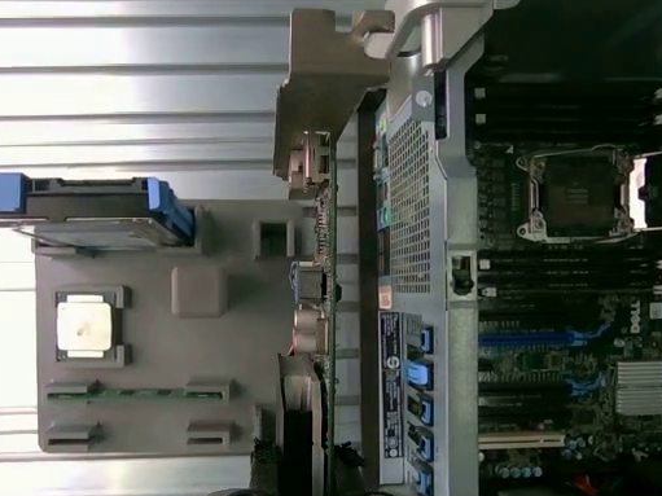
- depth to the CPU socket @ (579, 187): 0.414m.
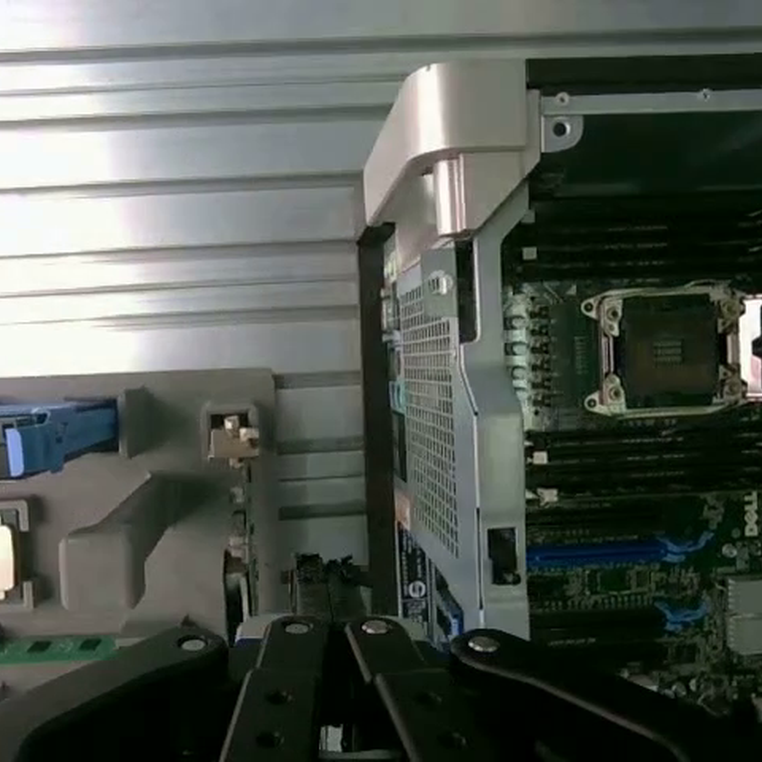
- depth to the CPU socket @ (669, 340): 0.361m.
